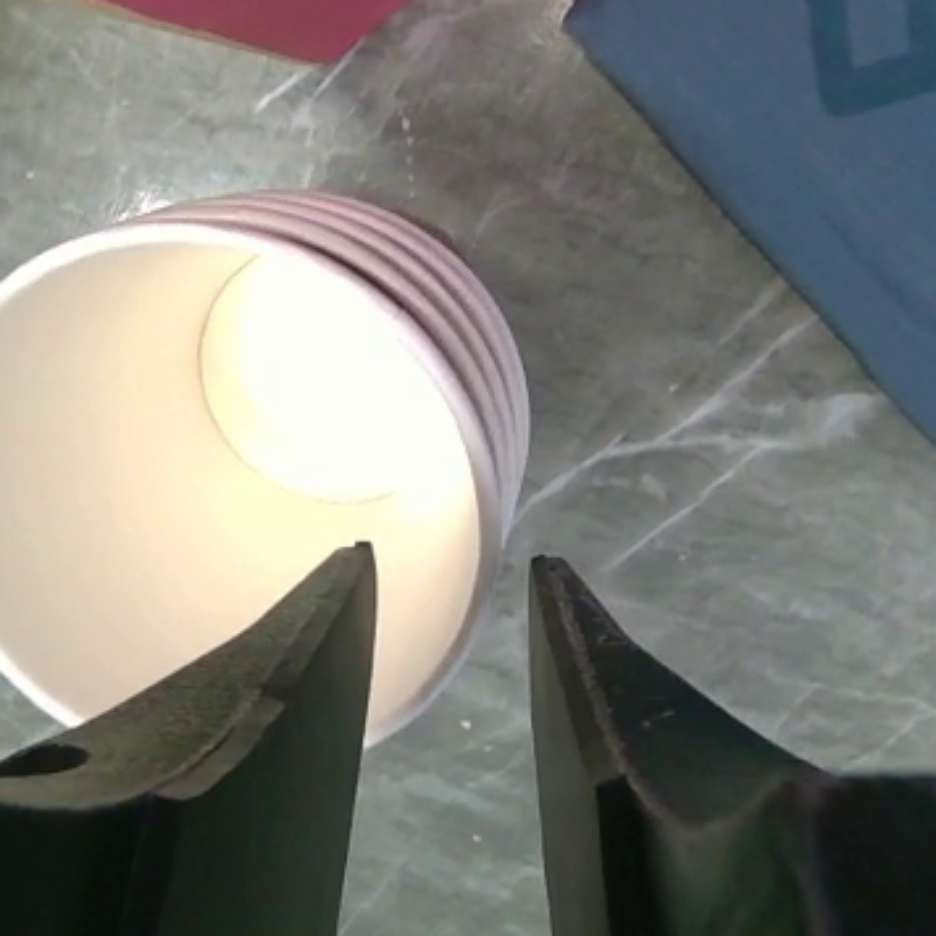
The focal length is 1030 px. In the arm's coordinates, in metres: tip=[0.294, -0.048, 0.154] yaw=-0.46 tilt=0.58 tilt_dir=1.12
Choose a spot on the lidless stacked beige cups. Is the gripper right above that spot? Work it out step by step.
Lidless stacked beige cups: pixel (219, 485)
Where the gripper would land: (453, 550)
Gap right in the image ~ -0.054 m
Gap up in the image ~ -0.011 m (measured in the arm's xy plane; from this camera angle, the point appears above the landing spot)
Image right, in the arm's axes = (cos(yaw), sin(yaw)) = (cos(-0.46), sin(-0.46)) = (0.896, -0.444)
Image up, in the arm's axes = (-sin(yaw), cos(yaw)) = (0.444, 0.896)
Move = gap right * image right + gap up * image up = -0.054 * (0.896, -0.444) + (-0.011) * (0.444, 0.896) = (-0.053, 0.014) m
Goal = tip + move = (0.294, -0.048) + (-0.053, 0.014) = (0.241, -0.034) m
Length of the move = sqrt((-0.053)**2 + 0.014**2) = 0.055 m
Lined up (within 0.02 m)? 0.055 >= 0.02, so no
